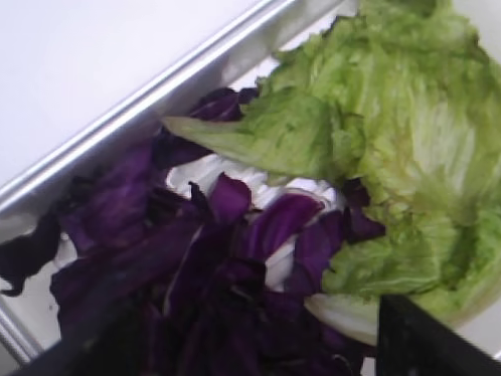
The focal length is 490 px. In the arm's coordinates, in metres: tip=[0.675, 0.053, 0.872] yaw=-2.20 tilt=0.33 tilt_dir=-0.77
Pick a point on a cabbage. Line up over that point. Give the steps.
Cabbage: pixel (225, 333)
Spot straight below the gripper: (249, 291)
Offset right in the picture ≈ -0.009 m
Offset up in the picture ≈ -0.014 m
Picture right, in the arm's axes = (cos(yaw), sin(yaw)) = (cos(-2.20), sin(-2.20)) = (-0.589, -0.808)
Picture up, in the arm's axes = (-sin(yaw), cos(yaw)) = (0.808, -0.589)
Move = offset right × picture right + offset up × picture up = -0.009 × (-0.589, -0.808) + (-0.014) × (0.808, -0.589) = (-0.006, 0.016) m
Goal = tip + move = (0.675, 0.053) + (-0.006, 0.016) = (0.669, 0.069) m
Length of the move = √((-0.006)² + 0.016²) = 0.017 m
Already lined up (within 0.02 m)? 0.017 < 0.02, so yes
